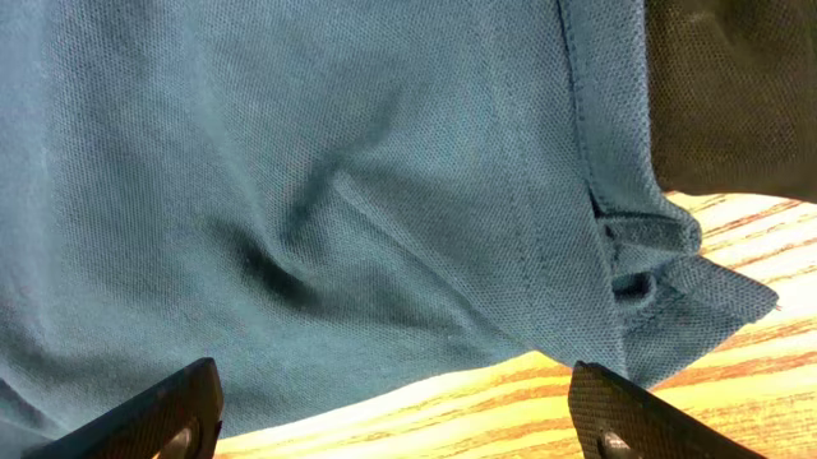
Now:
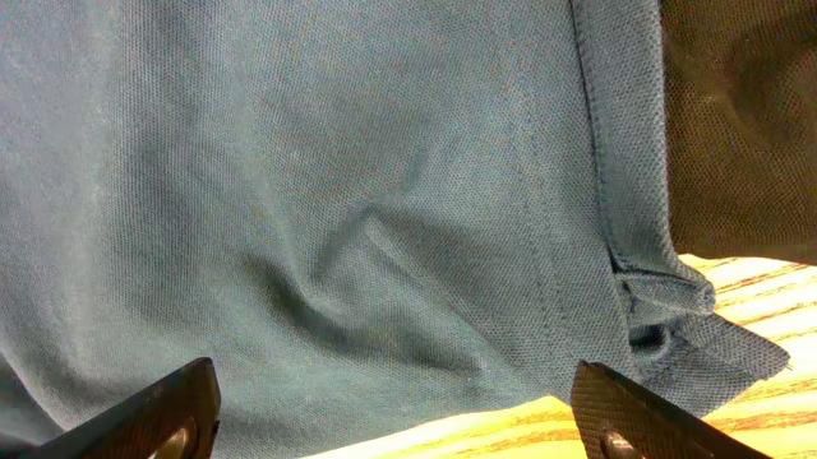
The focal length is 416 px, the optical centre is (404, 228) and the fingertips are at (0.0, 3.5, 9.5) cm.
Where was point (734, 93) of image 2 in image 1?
[722, 11]
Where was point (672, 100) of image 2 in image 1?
[654, 21]
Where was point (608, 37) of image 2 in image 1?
out of view
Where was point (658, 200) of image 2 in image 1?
[639, 131]
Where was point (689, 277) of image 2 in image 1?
[674, 214]
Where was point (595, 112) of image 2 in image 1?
[571, 42]
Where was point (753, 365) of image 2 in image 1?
[741, 308]
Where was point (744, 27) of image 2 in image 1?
out of view
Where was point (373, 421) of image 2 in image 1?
[354, 385]
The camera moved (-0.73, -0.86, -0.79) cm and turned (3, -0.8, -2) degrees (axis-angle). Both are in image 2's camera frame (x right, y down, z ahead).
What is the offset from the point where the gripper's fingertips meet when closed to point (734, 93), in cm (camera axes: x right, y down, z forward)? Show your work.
Same point in image 1: (722, 11)
Lens distortion: small
With the camera's turn undone = (722, 11) rotated by (-3, 0.8, 2) degrees = (730, 47)
Parallax in y = 47 - 93 = -46 px
Pixels from centre = 47 - 228 = -181 px
Depth = (focal length × move down - pixels from centre × move ahead) / parallax = (416 × (-0.86) - (-181) × (-0.79)) / (-46) = (-357.76 - 142.99) / (-46) = -500.75 / (-46) = 10.9 cm
Right of the camera ≈ 8.8 cm
Down from the camera ≈ -3.6 cm
Offset = (right, down, depth) - fingertips = (8.8, -3.6, 10.9) - (0.0, 3.5, 9.5) = (8.8, -7.1, 1.4) cm
Between the fingers? no
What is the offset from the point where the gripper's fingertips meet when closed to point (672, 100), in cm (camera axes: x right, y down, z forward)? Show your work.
Same point in image 1: (654, 21)
Lens distortion: small
With the camera's turn undone = (654, 21) rotated by (-3, 0.8, 2) degrees = (663, 55)
Parallax in y = 55 - 100 = -45 px
Pixels from centre = 55 - 228 = -173 px
Depth = (focal length × move down - pixels from centre × move ahead) / parallax = (416 × (-0.86) - (-173) × (-0.79)) / (-45) = (-357.76 - 136.67) / (-45) = -494.43 / (-45) = 11.0 cm
Right of the camera = (x - centre x) × depth / focal length = (672 - 404) × 11.0 / 416 = 7.1 cm
Down from the camera = (y - centre y) × depth / focal length = (100 - 228) × 11.0 / 416 = -3.4 cm
Offset = (right, down, depth) - fingertips = (7.1, -3.4, 11.0) - (0.0, 3.5, 9.5) = (7.1, -6.9, 1.5) cm
Between the fingers? no
